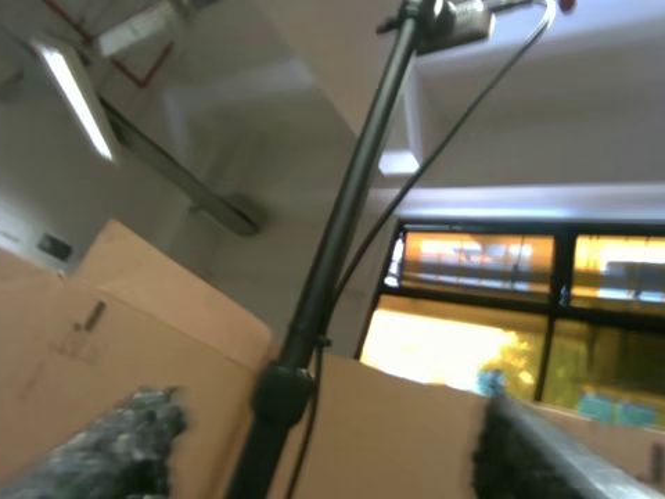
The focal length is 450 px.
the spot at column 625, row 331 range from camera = 2.6m
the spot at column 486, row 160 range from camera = 2.9m
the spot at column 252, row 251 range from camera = 4.2m
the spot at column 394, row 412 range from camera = 1.1m
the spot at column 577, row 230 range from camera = 2.9m
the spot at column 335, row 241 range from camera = 0.3m
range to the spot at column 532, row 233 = 3.1m
